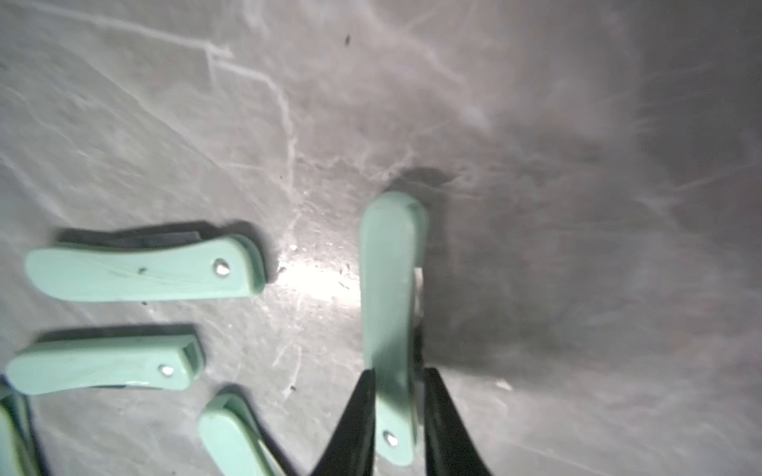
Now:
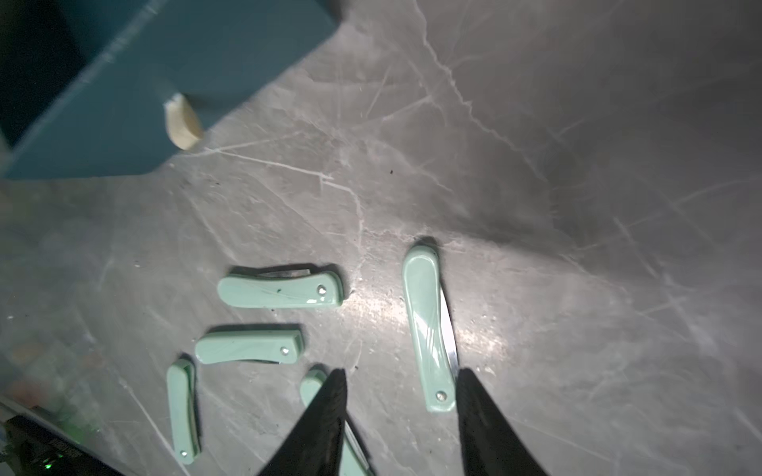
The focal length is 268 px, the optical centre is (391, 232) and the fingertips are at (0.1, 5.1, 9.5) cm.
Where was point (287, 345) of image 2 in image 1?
[169, 361]
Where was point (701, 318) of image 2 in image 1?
out of view
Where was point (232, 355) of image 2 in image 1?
[76, 379]
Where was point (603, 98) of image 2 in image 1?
out of view
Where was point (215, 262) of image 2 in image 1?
[27, 222]
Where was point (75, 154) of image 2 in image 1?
out of view
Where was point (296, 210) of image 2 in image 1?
[167, 120]
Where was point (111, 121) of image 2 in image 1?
out of view
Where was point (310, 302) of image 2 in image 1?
[202, 289]
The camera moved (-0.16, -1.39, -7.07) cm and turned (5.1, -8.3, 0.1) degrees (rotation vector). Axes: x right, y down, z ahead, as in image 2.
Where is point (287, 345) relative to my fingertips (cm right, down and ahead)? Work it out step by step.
Match in image 1: (169, 361)
Lens distortion: small
Without the rotation = (169, 361) rotated by (-5.1, 8.3, -0.1) degrees = (220, 377)
Disparity in x = 220 - 287 = -67 px
Pixels from centre = 220 - 391 = -171 px
Depth = (focal length * move right - pixels from centre * move ahead) / disparity = (268 * (-0.16) - (-171) * (-7.07)) / (-67) = (-42.88 - 1208.97) / (-67) = -1251.85 / (-67) = 18.7 cm
Right of the camera ~ -7.3 cm
Down from the camera ~ 7.4 cm
From the fingertips = (right, down, depth) - fingertips = (-7.3, 7.4, 18.7) - (0.1, 5.1, 9.5) = (-7.4, 2.3, 9.2) cm
Is that point where the fingertips would close? no
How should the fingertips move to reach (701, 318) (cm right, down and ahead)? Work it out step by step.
Match in image 1: out of view, so can't triangulate
Depth ~ 12.9 cm
Right of the camera ~ 15.0 cm
Down from the camera ~ 3.9 cm
From the fingertips = (right, down, depth) - fingertips = (15.0, 3.9, 12.9) - (0.1, 5.1, 9.5) = (14.9, -1.2, 3.4) cm
Is that point where the fingertips would close? no
